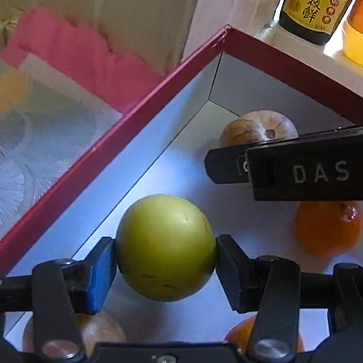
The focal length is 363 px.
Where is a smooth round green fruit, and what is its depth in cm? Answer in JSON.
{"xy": [166, 246], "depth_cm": 12.7}
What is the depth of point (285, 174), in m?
0.110
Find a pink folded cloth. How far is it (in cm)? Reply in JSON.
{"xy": [75, 50], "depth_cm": 26.8}
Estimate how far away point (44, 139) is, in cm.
22.5
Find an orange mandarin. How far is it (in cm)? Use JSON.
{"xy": [325, 228], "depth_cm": 18.3}
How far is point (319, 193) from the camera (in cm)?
10.1
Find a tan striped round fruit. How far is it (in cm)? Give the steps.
Position in the image: (255, 126)
Opposite edges: (222, 130), (292, 122)
Size in the image = √((292 − 222)² + (130 − 122)²) = 70 px
Actual size ≈ 3.8 cm
Depth = focal length × actual size / size in the image = 363 × 3.8 / 70 = 19.7 cm
